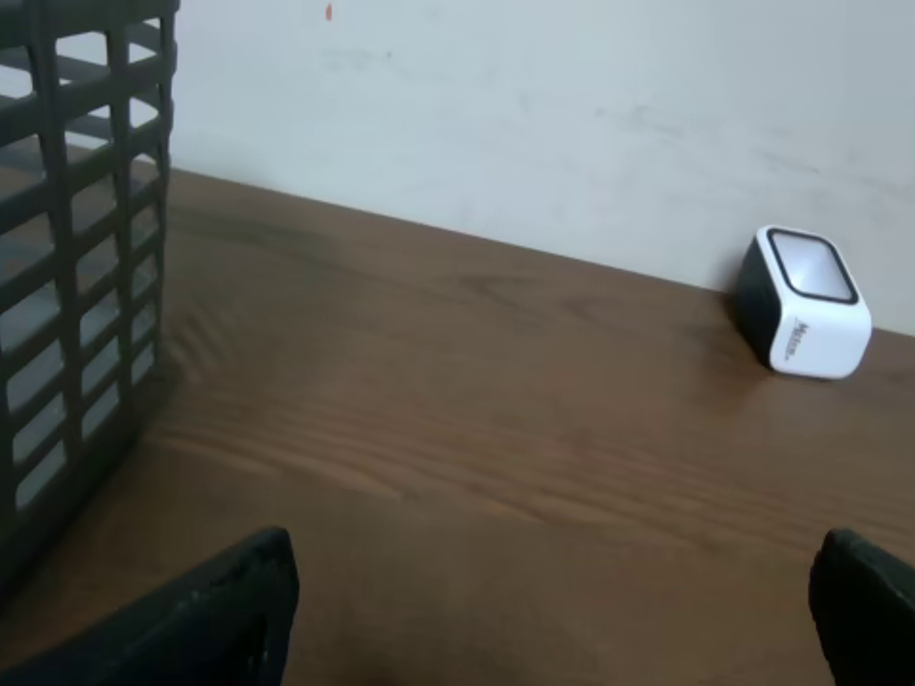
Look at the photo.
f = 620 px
(1) How far am I from the grey plastic basket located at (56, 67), measured at the fingertips? I need it in cm. Answer in JSON.
Solution: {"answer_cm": 18.8}
